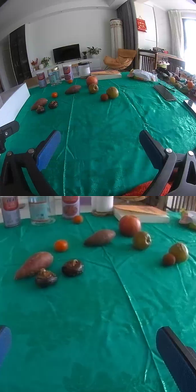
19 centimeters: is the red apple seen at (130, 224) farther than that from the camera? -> Yes.
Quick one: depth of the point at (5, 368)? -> 20.3 centimeters.
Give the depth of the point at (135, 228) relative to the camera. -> 46.6 centimeters.
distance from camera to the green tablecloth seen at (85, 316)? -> 28.2 centimeters.
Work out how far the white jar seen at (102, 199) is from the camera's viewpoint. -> 56.0 centimeters.
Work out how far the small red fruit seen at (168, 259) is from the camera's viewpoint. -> 38.1 centimeters.
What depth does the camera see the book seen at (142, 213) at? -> 58.0 centimeters.
